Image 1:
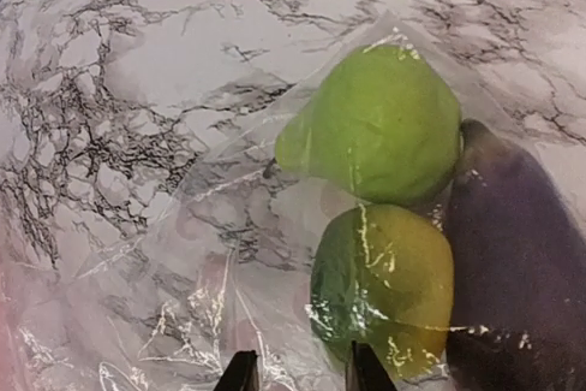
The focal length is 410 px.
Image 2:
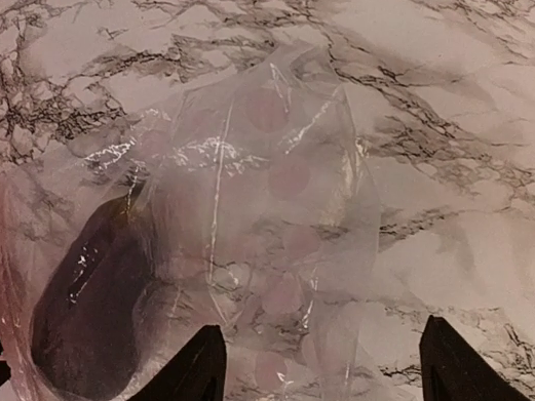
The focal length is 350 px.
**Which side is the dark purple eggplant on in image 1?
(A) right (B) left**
(A)

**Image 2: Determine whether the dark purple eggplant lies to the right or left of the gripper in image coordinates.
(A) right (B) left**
(B)

